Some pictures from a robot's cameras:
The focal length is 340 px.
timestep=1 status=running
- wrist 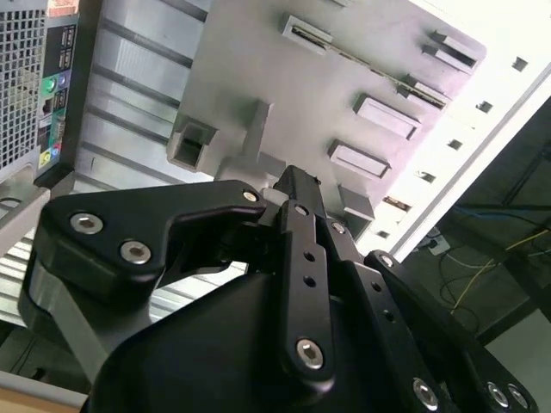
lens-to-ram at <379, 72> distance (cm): 28.1
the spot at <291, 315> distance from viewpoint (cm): 7.2
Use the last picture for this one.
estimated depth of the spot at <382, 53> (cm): 27.6
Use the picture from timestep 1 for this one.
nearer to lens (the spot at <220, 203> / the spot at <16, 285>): spot at <220, 203>
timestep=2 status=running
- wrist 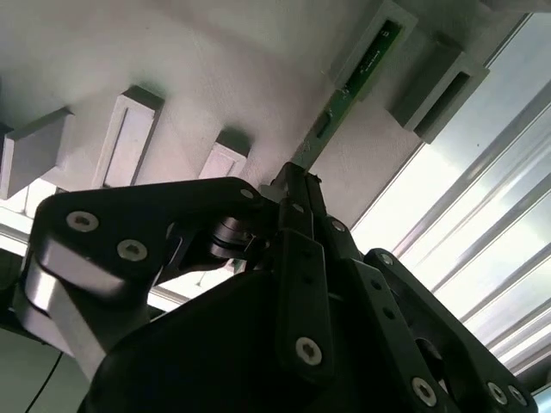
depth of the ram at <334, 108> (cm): 15.1
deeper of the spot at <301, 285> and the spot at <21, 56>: spot at <21, 56>
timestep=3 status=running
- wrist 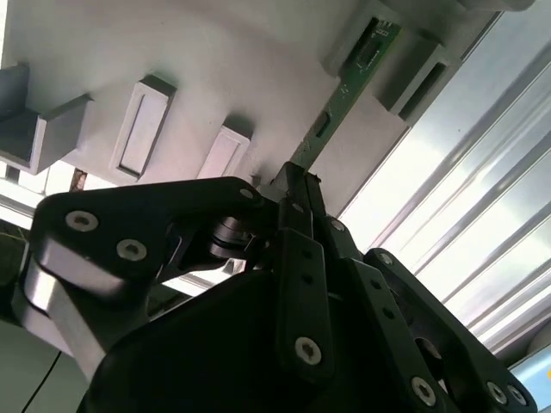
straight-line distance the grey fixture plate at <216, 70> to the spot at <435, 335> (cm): 15.4
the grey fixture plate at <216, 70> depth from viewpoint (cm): 17.7
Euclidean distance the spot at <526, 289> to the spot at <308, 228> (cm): 23.9
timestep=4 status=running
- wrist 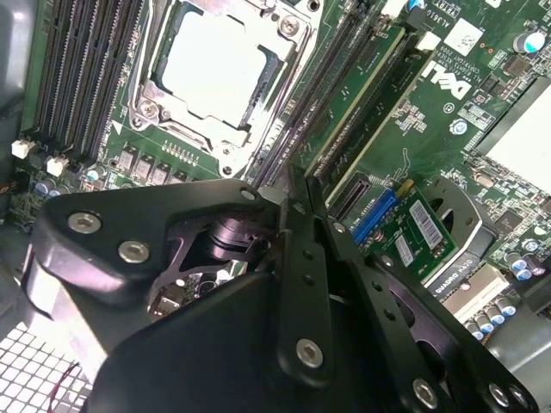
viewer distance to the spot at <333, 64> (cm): 16.3
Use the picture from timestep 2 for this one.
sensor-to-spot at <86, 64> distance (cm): 15.6
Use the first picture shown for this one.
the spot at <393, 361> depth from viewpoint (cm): 7.0
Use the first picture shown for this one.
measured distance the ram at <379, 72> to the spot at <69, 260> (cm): 27.6
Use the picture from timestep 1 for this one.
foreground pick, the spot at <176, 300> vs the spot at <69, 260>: spot at <69, 260>
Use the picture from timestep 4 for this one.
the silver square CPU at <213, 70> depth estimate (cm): 16.4
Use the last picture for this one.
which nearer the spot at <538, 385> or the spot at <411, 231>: spot at <411, 231>
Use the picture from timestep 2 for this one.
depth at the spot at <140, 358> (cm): 5.7
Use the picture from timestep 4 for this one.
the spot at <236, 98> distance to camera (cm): 17.0
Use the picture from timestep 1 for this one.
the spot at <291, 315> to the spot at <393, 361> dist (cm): 2.3
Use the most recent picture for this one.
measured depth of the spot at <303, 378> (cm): 6.0
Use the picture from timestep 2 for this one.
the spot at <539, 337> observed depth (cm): 25.4
